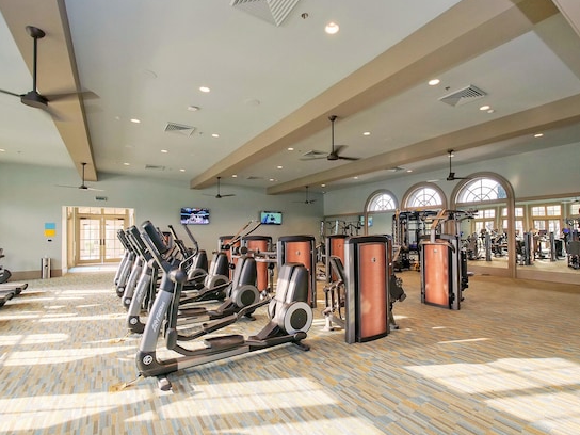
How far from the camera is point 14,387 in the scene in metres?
2.70

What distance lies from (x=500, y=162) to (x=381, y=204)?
4.78 m

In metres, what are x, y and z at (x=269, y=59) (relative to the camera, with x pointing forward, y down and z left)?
(4.12, -2.04, 0.26)

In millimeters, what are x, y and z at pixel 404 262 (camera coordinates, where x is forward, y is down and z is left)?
(11013, 1675, -4224)

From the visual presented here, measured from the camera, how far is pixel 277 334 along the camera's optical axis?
3407 millimetres

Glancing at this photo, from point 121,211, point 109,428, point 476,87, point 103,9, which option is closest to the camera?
point 109,428

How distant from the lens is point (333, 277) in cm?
754

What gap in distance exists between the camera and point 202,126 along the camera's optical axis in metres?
6.70

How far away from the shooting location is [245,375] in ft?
9.24

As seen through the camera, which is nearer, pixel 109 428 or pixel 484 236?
pixel 109 428

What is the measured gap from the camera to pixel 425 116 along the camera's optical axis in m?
6.04

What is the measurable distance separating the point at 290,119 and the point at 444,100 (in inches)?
108

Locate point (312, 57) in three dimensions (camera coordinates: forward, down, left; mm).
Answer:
(4016, -2031, -305)

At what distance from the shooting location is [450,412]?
2.11 meters

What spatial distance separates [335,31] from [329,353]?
3.57 meters

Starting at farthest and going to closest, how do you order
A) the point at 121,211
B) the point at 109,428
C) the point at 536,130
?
the point at 121,211 → the point at 536,130 → the point at 109,428

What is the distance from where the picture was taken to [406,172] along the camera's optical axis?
11.1m

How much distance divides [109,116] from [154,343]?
5086 millimetres

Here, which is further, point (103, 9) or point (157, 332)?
point (103, 9)

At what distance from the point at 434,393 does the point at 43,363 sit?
3.79 metres

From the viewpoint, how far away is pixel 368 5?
3.10 metres

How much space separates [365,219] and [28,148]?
37.6 feet
